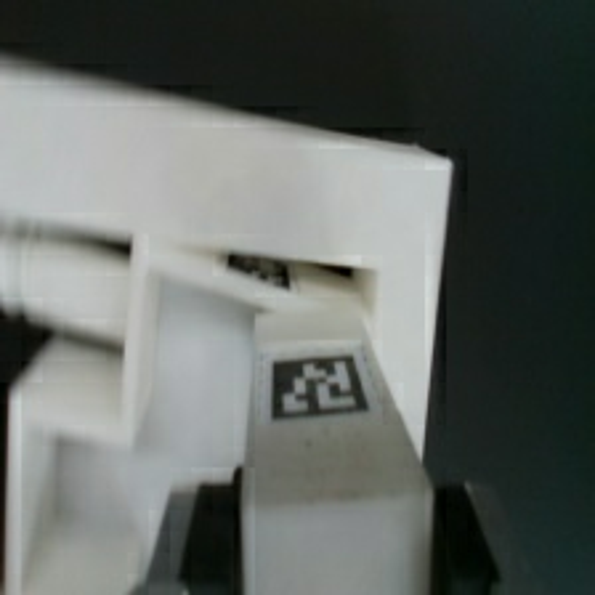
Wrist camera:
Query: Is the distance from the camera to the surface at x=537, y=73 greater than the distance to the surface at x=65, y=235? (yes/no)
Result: yes
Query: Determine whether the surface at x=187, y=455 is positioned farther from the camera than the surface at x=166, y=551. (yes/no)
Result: yes
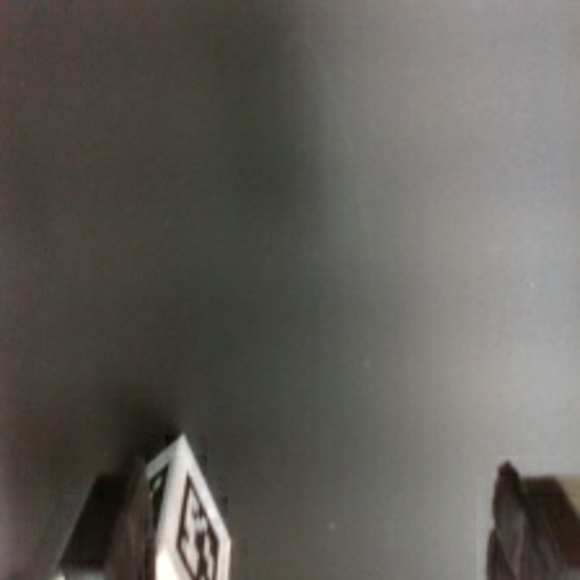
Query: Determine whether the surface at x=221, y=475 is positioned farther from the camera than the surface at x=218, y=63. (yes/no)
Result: yes
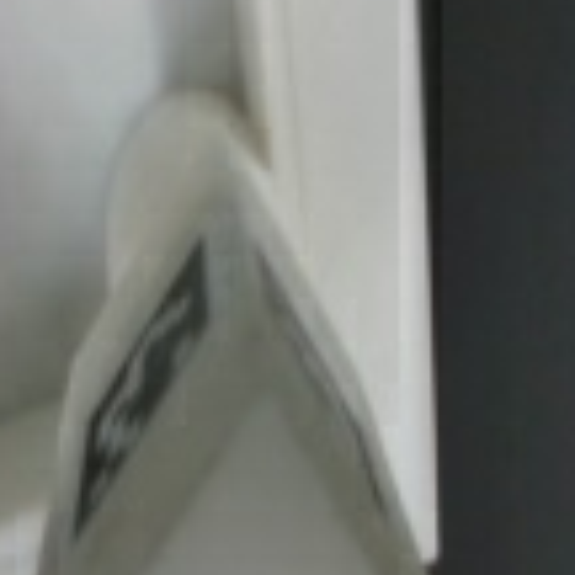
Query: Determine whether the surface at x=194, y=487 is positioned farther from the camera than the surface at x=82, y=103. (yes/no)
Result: no
